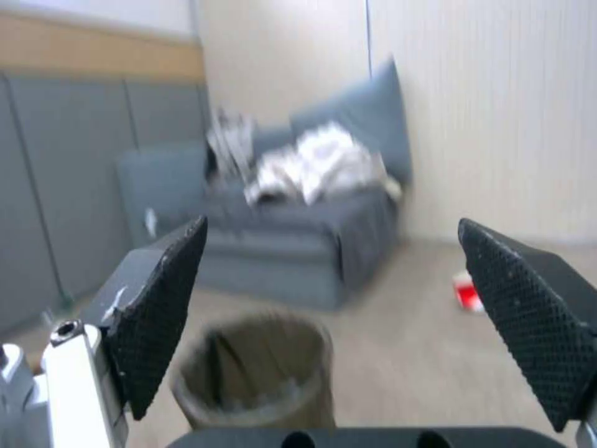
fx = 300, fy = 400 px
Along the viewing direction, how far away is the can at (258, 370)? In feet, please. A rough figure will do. about 2 ft
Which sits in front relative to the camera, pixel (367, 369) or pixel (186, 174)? pixel (367, 369)
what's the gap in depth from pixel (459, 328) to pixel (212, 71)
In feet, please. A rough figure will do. about 4 ft
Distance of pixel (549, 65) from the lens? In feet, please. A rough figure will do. about 4 ft
